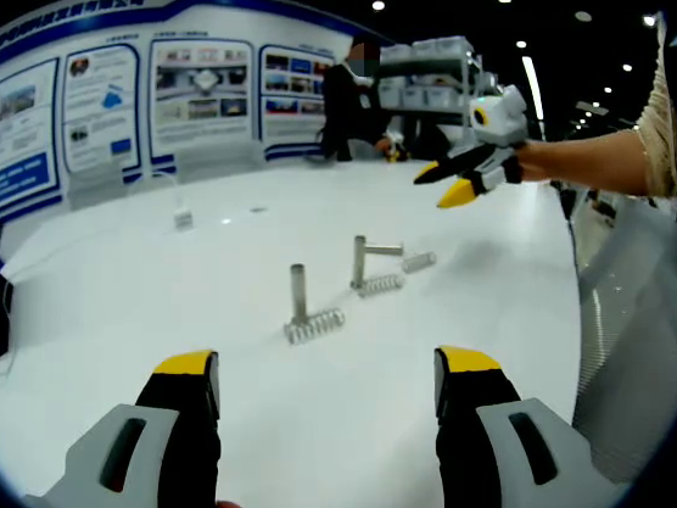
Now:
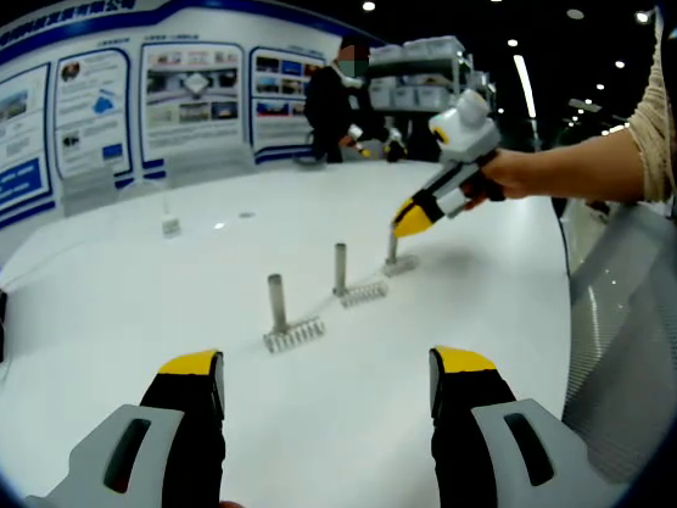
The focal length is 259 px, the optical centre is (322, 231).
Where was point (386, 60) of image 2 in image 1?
[395, 59]
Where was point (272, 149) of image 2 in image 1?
[281, 146]
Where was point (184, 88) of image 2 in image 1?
[194, 84]
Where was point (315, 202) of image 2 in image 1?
[328, 198]
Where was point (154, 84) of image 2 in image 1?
[163, 80]
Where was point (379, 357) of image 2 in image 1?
[400, 348]
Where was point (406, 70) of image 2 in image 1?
[415, 69]
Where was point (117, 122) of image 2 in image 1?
[126, 117]
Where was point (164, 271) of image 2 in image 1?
[177, 262]
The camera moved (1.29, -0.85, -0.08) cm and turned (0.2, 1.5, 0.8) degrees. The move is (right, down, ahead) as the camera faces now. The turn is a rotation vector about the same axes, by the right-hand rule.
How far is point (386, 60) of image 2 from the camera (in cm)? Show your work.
Match in image 1: (395, 59)
Lens distortion: too large to triangulate
Depth ≈ 220.5 cm
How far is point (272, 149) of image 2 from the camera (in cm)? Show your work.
Match in image 1: (281, 146)
Lens distortion: small
With the camera's turn undone = (281, 146) rotated by (-0.2, -1.5, -0.8) degrees = (273, 147)
Shift in y = 147 − 149 = -2 px, too small to triangulate
Depth ≈ 232.8 cm
